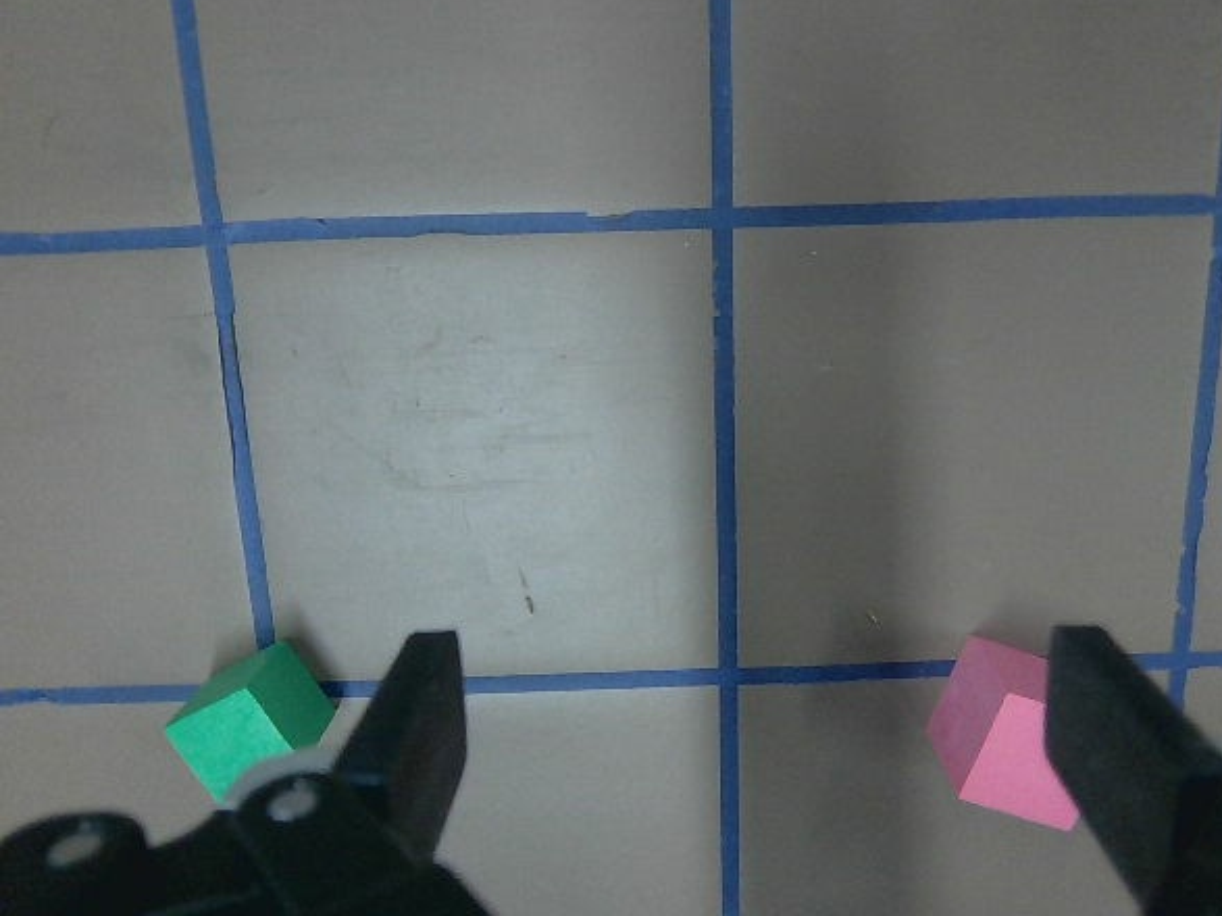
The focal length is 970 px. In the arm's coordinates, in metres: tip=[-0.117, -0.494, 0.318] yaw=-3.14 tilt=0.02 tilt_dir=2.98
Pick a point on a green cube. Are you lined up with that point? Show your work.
Green cube: at (248, 719)
Where the gripper would land: (707, 356)
Gap right in the picture ≈ -0.220 m
Gap up in the picture ≈ -0.163 m
Picture right, in the arm's axes = (cos(yaw), sin(yaw)) = (cos(-3.14), sin(-3.14)) = (-1.000, -0.002)
Picture up, in the arm's axes = (-sin(yaw), cos(yaw)) = (0.002, -1.000)
Move = gap right · picture right + gap up · picture up = -0.220 · (-1.000, -0.002) + (-0.163) · (0.002, -1.000) = (0.220, 0.163) m
Target = tip + move = (-0.117, -0.494) + (0.220, 0.163) = (0.103, -0.331) m
Length of the move = √(0.220² + 0.163²) = 0.274 m
Lined up (within 0.02 m)? 0.274 ≥ 0.02, so no
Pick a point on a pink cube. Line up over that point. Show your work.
Pink cube: at (1006, 727)
Where the gripper would land: (707, 356)
Gap right in the picture ≈ 0.137 m
Gap up in the picture ≈ -0.169 m
Picture right, in the arm's axes = (cos(yaw), sin(yaw)) = (cos(-3.14), sin(-3.14)) = (-1.000, -0.002)
Picture up, in the arm's axes = (-sin(yaw), cos(yaw)) = (0.002, -1.000)
Move = gap right · picture right + gap up · picture up = 0.137 · (-1.000, -0.002) + (-0.169) · (0.002, -1.000) = (-0.137, 0.169) m
Target = tip + move = (-0.117, -0.494) + (-0.137, 0.169) = (-0.254, -0.325) m
Length of the move = √((-0.137)² + 0.169²) = 0.218 m
Lined up before the move (within 0.02 m)? 0.218 ≥ 0.02, so no
